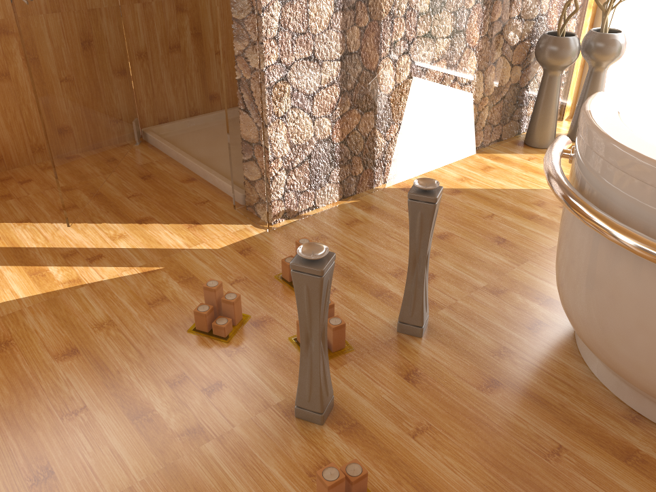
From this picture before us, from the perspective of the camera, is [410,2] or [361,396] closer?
[361,396]

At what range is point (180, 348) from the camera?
1730mm

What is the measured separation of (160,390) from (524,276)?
1.23 metres

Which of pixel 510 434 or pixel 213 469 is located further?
pixel 510 434

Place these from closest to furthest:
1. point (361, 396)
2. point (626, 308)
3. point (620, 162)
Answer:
point (620, 162) < point (626, 308) < point (361, 396)

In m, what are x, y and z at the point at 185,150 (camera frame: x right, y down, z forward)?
(-0.70, -0.47, 2.98)

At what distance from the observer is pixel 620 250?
127 centimetres

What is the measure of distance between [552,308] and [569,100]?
1.88 metres

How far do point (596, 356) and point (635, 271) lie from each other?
349mm

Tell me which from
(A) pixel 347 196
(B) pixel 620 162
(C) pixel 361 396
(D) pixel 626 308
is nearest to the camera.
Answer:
(B) pixel 620 162

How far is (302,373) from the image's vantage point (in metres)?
1.44

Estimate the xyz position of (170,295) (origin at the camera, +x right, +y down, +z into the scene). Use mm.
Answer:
(-510, 160, 1953)

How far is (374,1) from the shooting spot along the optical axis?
2.19m

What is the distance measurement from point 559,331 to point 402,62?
1222 mm

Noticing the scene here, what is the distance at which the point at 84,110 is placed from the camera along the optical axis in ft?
7.92

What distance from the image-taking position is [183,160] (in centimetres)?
283

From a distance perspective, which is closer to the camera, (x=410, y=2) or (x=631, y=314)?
(x=631, y=314)

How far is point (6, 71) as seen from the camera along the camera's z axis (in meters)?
2.63

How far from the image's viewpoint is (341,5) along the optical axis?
6.90 feet

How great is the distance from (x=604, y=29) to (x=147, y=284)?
241 cm

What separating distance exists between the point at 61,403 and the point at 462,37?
2.08 m

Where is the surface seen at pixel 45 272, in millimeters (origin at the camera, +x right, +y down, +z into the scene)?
(-972, 90, 2066)

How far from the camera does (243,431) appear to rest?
1.47 metres
